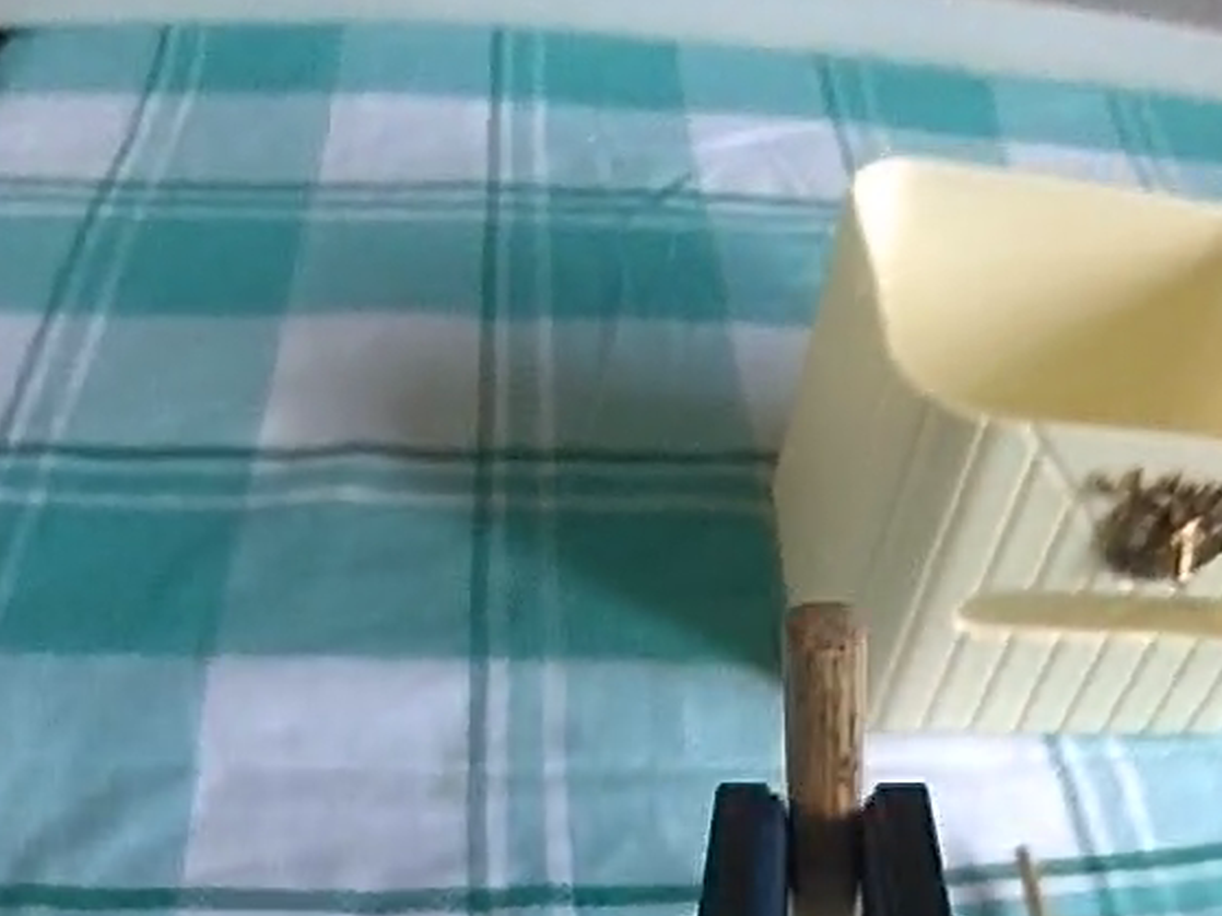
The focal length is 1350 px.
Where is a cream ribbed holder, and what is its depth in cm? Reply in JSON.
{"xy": [1094, 440], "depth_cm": 33.1}
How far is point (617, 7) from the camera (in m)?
0.69
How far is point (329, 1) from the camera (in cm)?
64.9
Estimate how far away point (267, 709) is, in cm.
36.5
